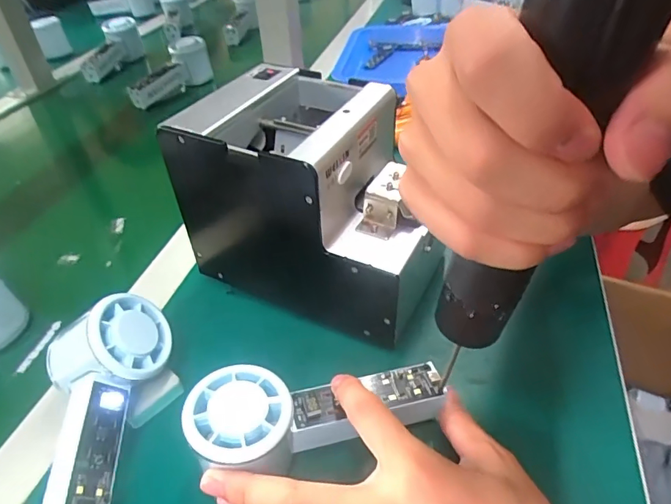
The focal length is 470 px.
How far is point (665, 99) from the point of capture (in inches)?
5.00

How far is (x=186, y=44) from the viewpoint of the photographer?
28.92 inches

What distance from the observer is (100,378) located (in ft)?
0.932

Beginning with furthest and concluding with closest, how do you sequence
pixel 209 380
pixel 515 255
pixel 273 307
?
1. pixel 273 307
2. pixel 209 380
3. pixel 515 255

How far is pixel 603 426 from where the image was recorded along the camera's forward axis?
0.290m

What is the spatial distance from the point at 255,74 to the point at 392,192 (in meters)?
0.151

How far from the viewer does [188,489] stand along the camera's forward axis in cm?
28.1

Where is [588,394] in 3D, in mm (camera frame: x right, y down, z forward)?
(163, 92, 300)

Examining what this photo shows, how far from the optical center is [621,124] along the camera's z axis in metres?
0.131

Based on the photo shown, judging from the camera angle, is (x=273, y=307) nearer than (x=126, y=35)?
Yes

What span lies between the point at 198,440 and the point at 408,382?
0.414 feet

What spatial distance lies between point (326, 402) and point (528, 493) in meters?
0.114

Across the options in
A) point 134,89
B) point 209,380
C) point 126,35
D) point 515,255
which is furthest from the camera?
point 126,35

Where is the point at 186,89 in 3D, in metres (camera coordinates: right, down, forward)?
(-0.245, -0.266, 0.762)

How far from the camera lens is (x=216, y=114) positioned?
0.364 meters

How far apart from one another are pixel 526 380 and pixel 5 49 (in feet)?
2.800

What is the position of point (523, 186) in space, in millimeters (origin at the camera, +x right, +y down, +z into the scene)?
(59, -21, 146)

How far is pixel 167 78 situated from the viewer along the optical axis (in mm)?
745

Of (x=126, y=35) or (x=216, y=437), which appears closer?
(x=216, y=437)

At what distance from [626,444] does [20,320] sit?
0.448 meters

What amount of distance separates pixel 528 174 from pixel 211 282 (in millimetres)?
311

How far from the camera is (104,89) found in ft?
2.626

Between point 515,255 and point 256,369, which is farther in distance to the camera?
point 256,369
